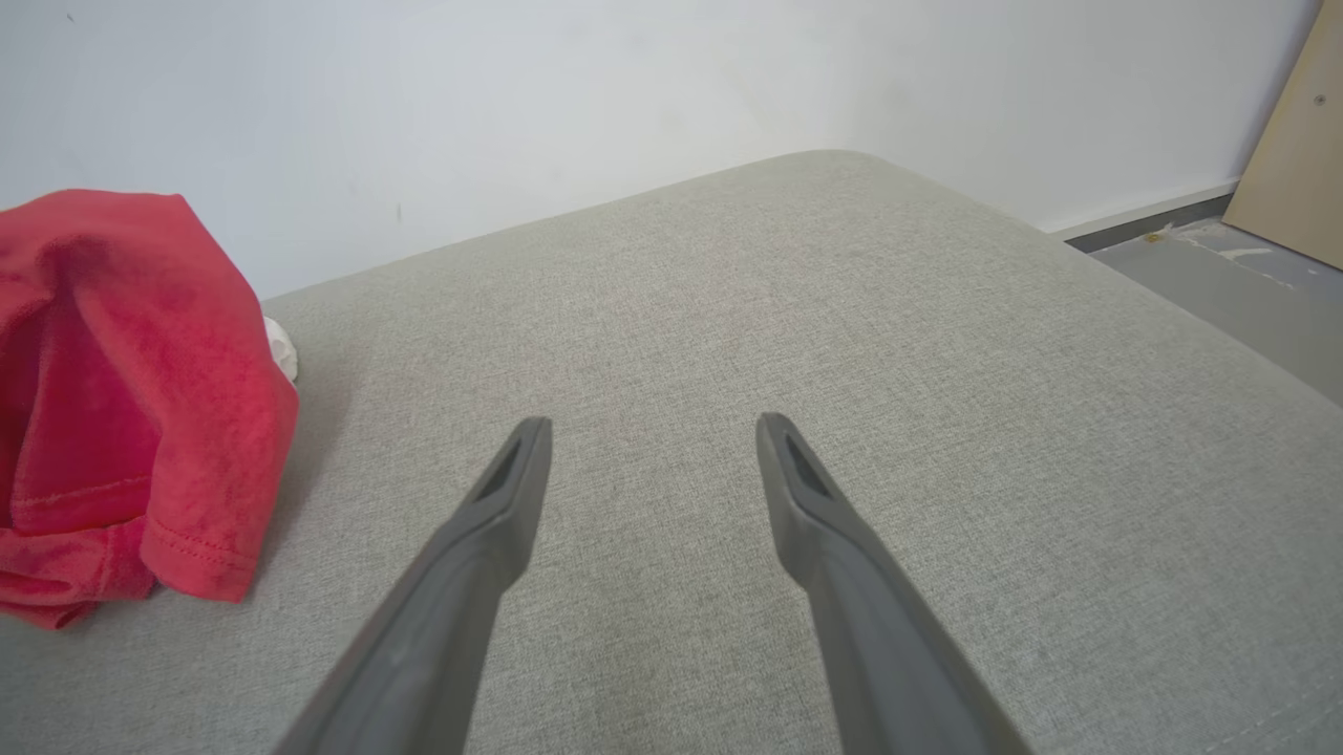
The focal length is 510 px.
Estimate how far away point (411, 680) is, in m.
0.057
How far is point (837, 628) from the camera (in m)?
0.071
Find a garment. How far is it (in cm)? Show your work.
Position in the image: (147, 391)
Edge pixels: (148, 195), (148, 590)
Size in the image = 590 - 195 = 395 px
Physical size ≈ 16.0 cm
Depth = focal length * physical size / size in the image = 510 * 16.0 / 395 = 20.7 cm
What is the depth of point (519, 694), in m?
0.161
